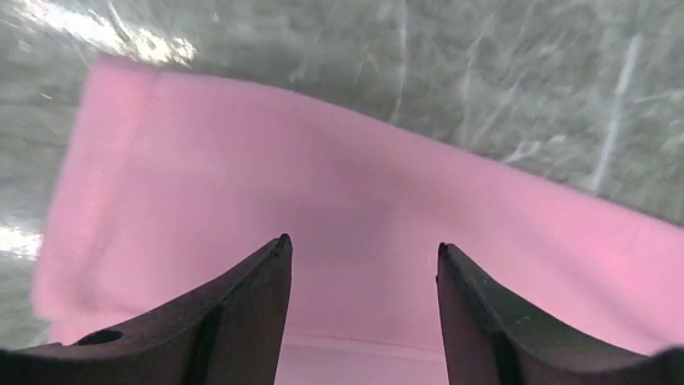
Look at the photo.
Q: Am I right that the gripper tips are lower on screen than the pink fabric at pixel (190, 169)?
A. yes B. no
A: A.
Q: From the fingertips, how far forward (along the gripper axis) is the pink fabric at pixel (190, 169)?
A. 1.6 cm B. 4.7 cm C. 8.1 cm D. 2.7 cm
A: B.
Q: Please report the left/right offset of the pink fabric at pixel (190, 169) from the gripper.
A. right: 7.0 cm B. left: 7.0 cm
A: B.
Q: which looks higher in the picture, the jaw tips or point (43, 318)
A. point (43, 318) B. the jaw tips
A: B.
